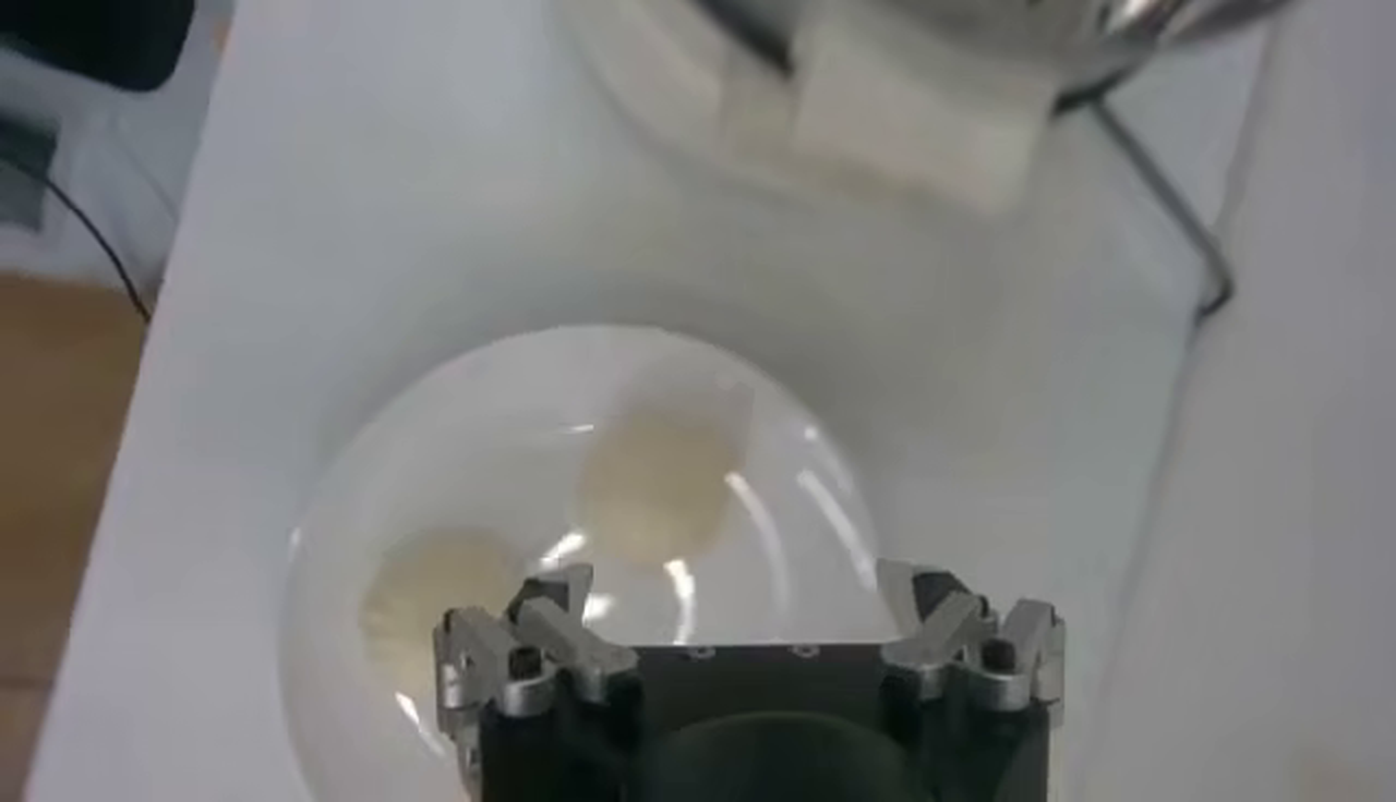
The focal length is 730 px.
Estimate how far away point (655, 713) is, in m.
0.14
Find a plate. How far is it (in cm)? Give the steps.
Position in the image: (472, 467)
Opposite edges: (282, 643), (829, 438)
Size in the image = sqrt((829 - 282)**2 + (643 - 438)**2) = 584 px
True size ~ 29.4 cm
Distance from the camera = focal length * true size / size in the image = 730 * 29.4 / 584 = 36.8 cm
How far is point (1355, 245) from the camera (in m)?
0.41
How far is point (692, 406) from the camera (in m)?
0.38
